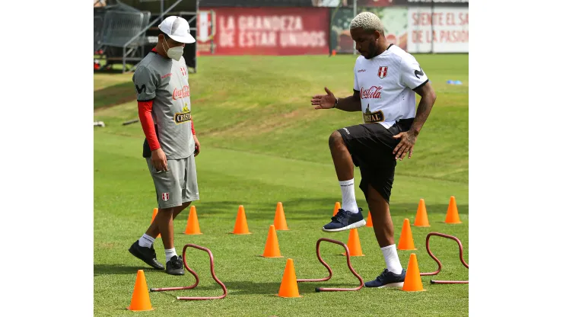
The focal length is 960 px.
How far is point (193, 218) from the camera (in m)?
11.945
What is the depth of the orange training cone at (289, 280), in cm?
805.5
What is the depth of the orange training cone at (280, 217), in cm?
1239.8
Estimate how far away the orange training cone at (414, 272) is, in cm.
832.0
